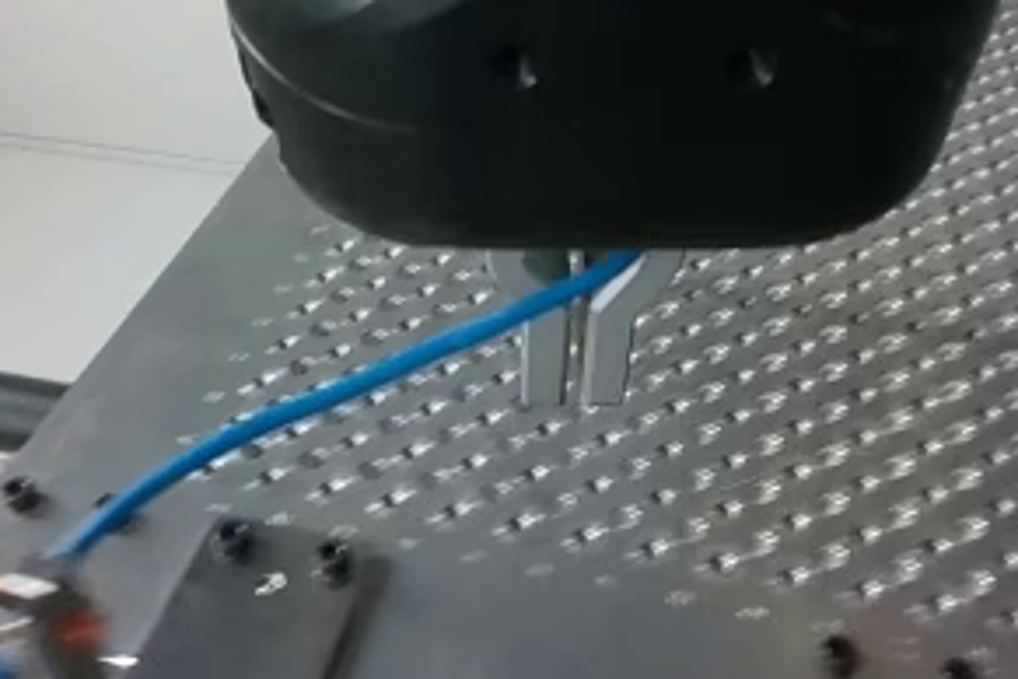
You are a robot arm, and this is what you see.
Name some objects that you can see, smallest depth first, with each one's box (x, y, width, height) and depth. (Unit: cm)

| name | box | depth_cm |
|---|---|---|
| black bolt | [315, 539, 38, 49] | 30.3 |
| black bolt | [210, 518, 45, 46] | 30.3 |
| black bolt | [0, 476, 45, 38] | 31.9 |

